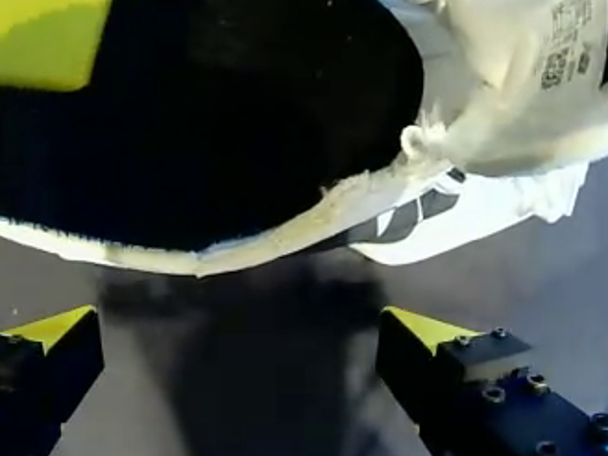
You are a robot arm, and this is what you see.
What's the straight distance from point [172, 283] over to point [243, 298] in cm?
Answer: about 3.3 cm
Please tell me the depth of point [172, 283] as seen from the camera. [cm]
Answer: about 17.4 cm
camera to point [98, 287] distance pls
[cm]
Answer: about 16.7 cm
Camera distance of point [547, 248] in cm?
Answer: about 21.0 cm
What's the z-distance of point [243, 298] from the camera in cm?
Answer: about 17.9 cm
I need to know: is point [331, 394] over 38 cm from the camera? Return a boolean.
Answer: false
